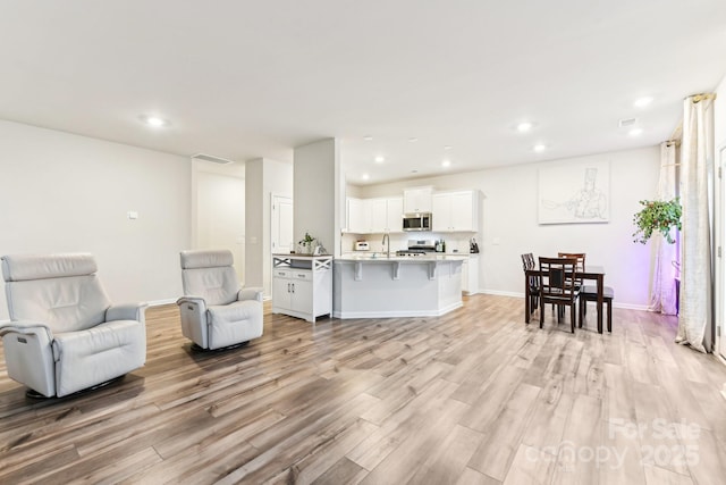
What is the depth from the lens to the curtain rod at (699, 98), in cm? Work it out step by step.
Edge pixels: (690, 99), (715, 94)
Real span across the view ≈ 26.8 cm
Apparent span = sqrt((715 - 690)^2 + (99 - 94)^2) = 25 px
Focal length ≈ 330 px
Distance from the camera = focal length * real span / apparent span = 330 * 26.8 / 25 = 353.8 cm
